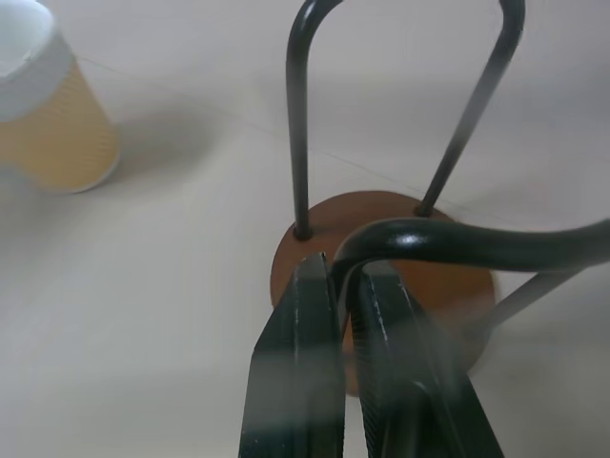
nearer of the spot at (59, 125) and the spot at (207, 185) = The spot at (59, 125)
Distance (the spot at (119, 182), the spot at (207, 185)) = 6.0 centimetres
measured depth of the spot at (66, 95) = 19.3 centimetres
farther item, the spot at (119, 182) vs the spot at (62, 111) = The spot at (119, 182)
3D dist the spot at (66, 95) to the spot at (384, 277) = 19.7 centimetres
the spot at (384, 277) distance from lens = 7.7 centimetres
the spot at (355, 292) distance from viewpoint = 7.9 centimetres
